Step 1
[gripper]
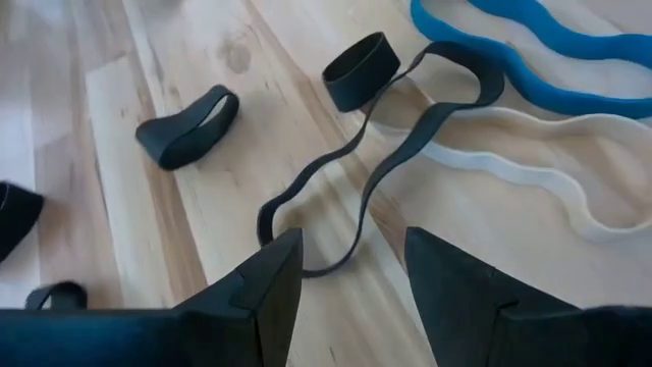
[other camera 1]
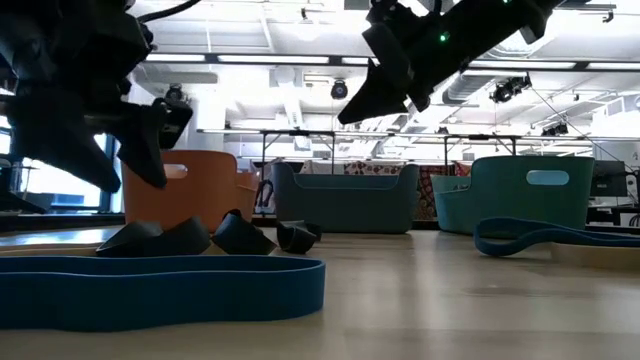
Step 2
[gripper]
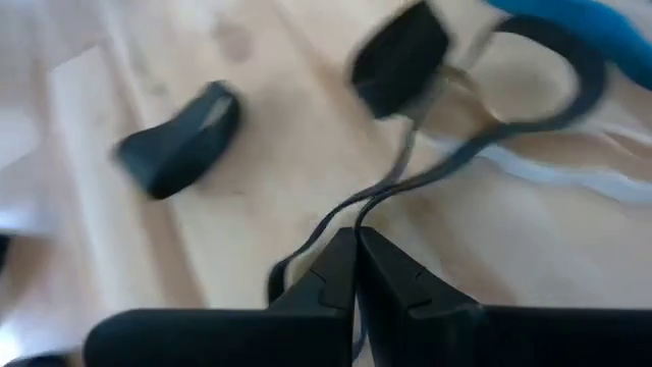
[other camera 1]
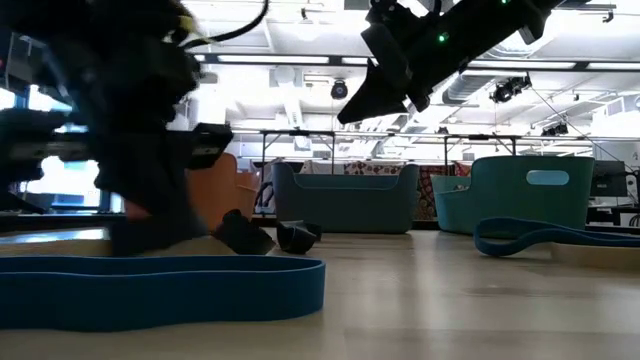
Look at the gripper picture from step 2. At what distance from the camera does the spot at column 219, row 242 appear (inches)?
Approximately 5.5 inches

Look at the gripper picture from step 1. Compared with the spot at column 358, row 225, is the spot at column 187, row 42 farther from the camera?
Yep

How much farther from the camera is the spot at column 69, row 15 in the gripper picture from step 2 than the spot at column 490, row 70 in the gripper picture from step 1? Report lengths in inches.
1.4 inches

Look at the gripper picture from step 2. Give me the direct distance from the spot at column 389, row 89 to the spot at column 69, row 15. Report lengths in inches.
Approximately 8.9 inches

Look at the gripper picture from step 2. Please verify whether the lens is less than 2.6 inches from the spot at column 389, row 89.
Nope

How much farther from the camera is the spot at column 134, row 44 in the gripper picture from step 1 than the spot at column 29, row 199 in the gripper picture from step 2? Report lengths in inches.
3.2 inches

